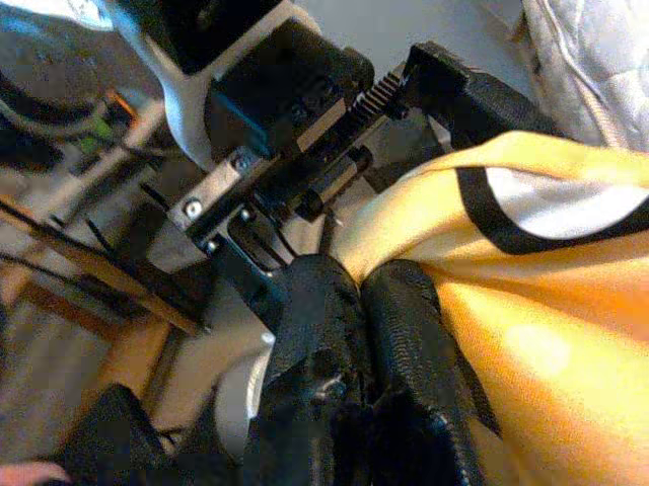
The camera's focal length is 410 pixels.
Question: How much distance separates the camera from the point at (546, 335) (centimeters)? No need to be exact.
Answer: Roughly 7 cm from the viewpoint.

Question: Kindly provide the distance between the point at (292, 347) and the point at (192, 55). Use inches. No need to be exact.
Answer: The distance is about 4 in.

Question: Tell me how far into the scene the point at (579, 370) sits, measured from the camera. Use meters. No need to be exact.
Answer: Roughly 0.07 m from the viewpoint.

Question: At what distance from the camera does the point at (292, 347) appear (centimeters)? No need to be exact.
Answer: 6 cm from the camera.

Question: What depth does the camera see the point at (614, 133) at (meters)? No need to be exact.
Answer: The depth is 0.37 m.

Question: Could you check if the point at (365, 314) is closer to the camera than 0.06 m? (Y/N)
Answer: N.

